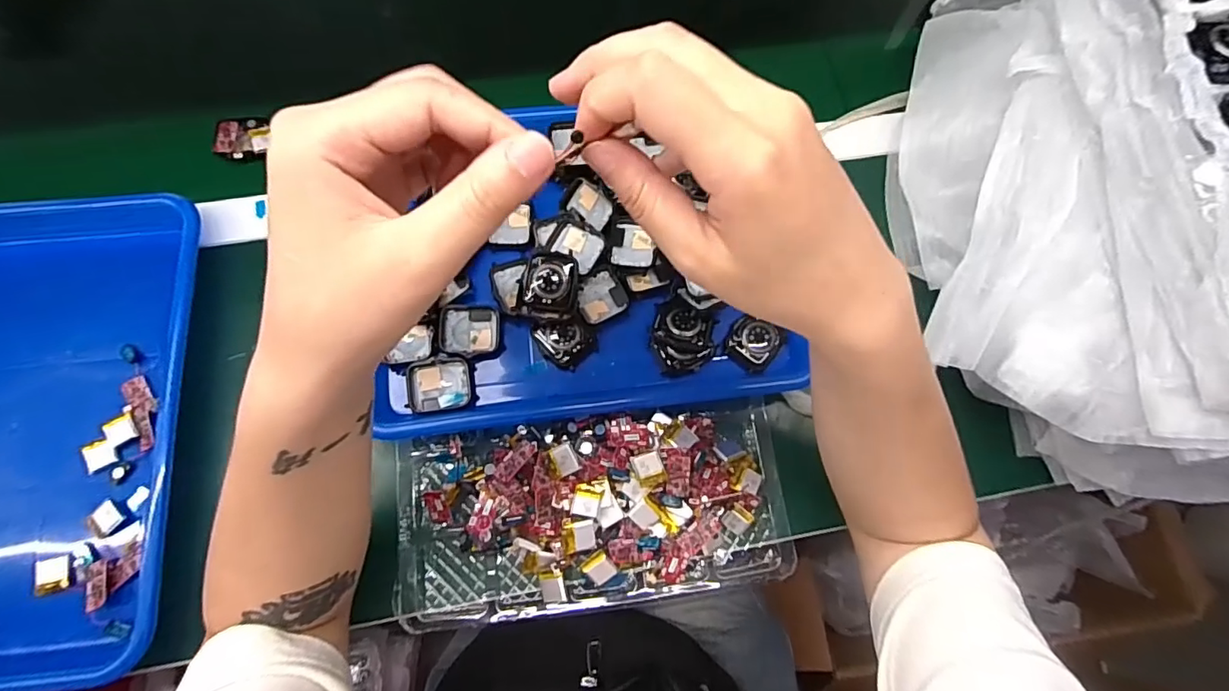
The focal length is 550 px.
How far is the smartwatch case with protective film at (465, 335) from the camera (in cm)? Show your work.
Edges: (439, 332), (500, 332)
True size ~ 4.3 cm
Size in the image = 500 - 439 = 61 px
Distance from the camera = focal length * true size / size in the image = 550 * 4.3 / 61 = 38.8 cm
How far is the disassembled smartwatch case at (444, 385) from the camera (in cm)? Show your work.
Edges: (406, 385), (473, 385)
True size ~ 4.6 cm
Size in the image = 473 - 406 = 67 px
Distance from the camera = focal length * true size / size in the image = 550 * 4.6 / 67 = 37.8 cm
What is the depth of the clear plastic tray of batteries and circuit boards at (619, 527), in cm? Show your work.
Edges: (399, 542), (782, 490)
True size ~ 25.7 cm
Size in the image = sqrt((782 - 399)**2 + (542 - 490)**2) = 387 px
Distance from the camera = focal length * true size / size in the image = 550 * 25.7 / 387 = 36.5 cm
